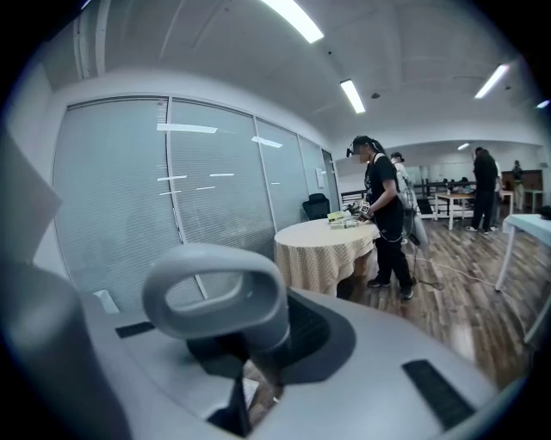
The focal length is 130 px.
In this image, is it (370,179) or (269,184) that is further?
(269,184)

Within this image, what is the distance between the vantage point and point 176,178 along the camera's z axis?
0.93m

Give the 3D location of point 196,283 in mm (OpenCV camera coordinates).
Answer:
(-739, 560, 1024)

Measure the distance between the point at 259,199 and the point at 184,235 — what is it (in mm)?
932

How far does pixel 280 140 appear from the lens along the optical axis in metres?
1.92

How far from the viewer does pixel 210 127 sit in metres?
1.12

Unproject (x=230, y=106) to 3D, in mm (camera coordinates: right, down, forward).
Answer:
(-580, -1449, 1244)

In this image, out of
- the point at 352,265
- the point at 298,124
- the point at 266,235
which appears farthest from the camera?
the point at 298,124

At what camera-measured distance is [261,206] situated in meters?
1.61

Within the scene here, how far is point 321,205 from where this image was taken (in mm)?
2164

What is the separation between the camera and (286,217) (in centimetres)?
193.1

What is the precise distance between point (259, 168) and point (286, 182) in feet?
1.75

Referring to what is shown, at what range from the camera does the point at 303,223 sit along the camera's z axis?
5.346 ft

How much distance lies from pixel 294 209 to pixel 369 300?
5.229 ft

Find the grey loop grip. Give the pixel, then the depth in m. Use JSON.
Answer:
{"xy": [215, 293], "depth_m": 1.142}

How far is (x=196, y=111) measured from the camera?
3.241 feet

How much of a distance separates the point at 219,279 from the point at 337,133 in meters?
4.73

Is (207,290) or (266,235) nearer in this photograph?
(207,290)
